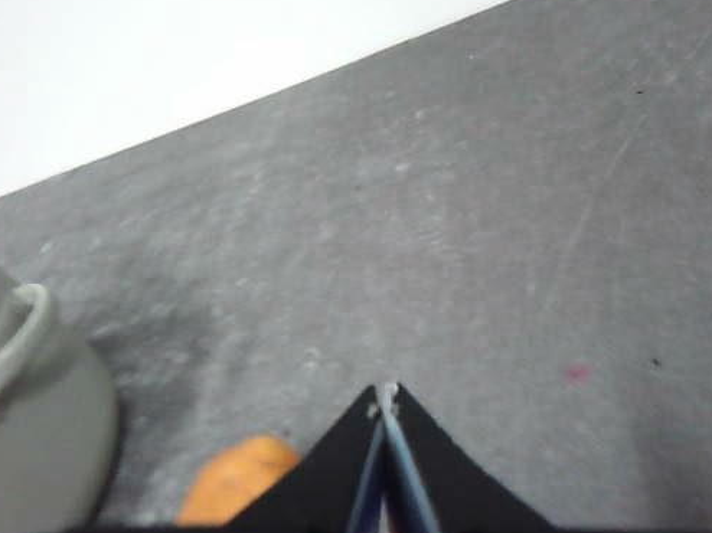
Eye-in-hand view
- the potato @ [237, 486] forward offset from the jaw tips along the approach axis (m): 0.10
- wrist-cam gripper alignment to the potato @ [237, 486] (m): left: 0.06, then down: 0.11
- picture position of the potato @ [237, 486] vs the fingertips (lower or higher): lower
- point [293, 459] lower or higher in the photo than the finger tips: lower
